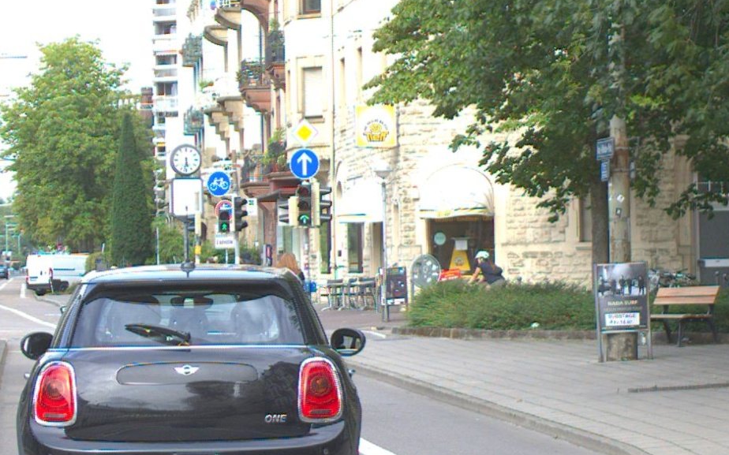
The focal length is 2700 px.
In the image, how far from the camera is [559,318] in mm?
43946

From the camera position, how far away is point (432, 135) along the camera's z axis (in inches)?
2610

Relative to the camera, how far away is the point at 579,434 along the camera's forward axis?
2404 cm

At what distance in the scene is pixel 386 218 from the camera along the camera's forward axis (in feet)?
236

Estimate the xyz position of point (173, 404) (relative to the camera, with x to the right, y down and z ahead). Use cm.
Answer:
(-89, 82, 1253)

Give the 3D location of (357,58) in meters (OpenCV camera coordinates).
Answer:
(-0.22, -4.95, 80.05)

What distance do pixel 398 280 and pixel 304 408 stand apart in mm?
55266

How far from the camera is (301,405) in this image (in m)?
12.5

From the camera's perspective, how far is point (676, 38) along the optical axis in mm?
25613

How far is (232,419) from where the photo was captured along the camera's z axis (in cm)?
1239

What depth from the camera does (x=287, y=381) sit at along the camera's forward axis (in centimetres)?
1258

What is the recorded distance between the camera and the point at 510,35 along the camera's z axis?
42.3m

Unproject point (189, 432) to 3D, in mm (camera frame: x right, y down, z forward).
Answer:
(-809, 943, 12495)
